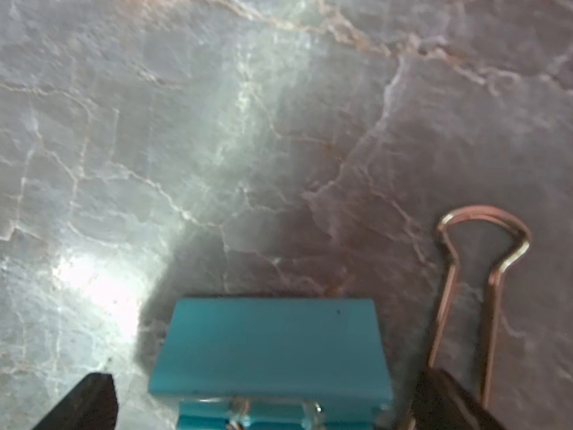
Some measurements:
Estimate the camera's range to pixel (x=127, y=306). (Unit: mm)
approximately 110 mm
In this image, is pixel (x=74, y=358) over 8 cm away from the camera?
yes
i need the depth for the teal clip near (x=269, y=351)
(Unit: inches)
approximately 3.7 in
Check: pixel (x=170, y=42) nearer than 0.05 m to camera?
no
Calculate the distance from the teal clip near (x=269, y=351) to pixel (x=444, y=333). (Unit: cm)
approximately 4.7 cm
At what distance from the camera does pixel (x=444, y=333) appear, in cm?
approximately 10.8 cm
